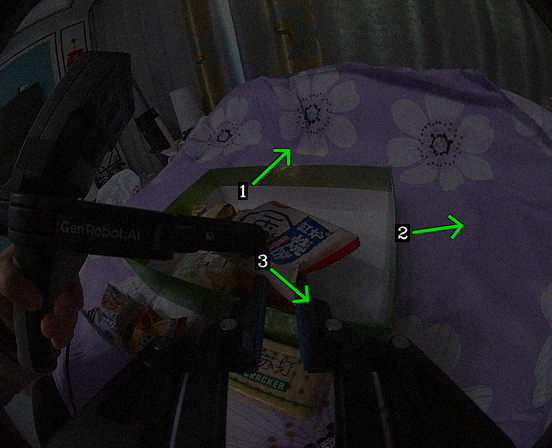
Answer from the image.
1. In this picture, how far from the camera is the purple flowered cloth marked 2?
214 millimeters
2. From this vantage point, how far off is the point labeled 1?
554 millimeters
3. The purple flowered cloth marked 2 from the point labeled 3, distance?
259 millimeters
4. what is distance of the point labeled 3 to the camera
96 millimeters
